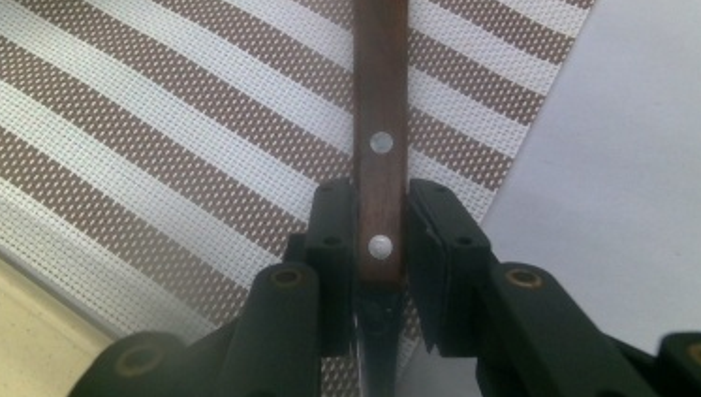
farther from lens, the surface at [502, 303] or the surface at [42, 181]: the surface at [42, 181]
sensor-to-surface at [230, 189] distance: 11 cm
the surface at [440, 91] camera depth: 12 cm
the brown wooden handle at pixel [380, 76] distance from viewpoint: 9 cm
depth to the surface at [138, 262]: 11 cm
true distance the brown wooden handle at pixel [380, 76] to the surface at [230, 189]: 5 cm
